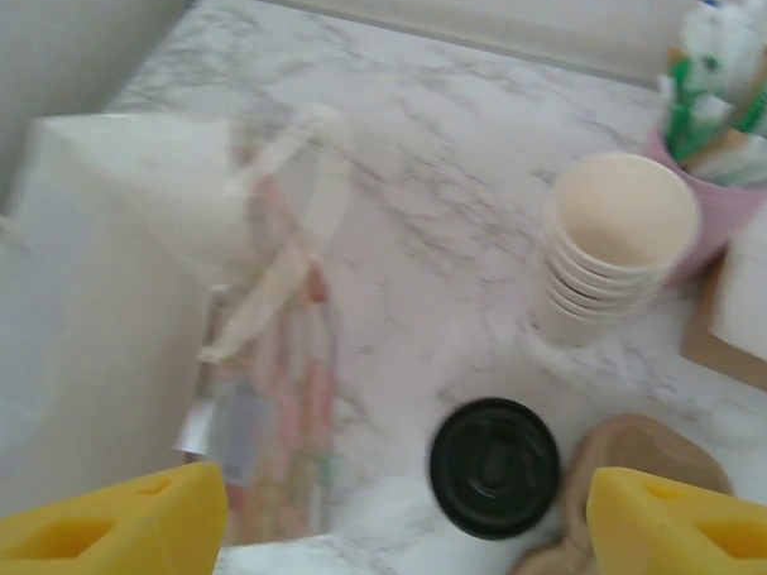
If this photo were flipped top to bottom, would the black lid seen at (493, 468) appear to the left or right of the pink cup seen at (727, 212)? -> Left
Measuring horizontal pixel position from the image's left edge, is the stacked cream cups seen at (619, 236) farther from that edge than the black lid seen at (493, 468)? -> Yes
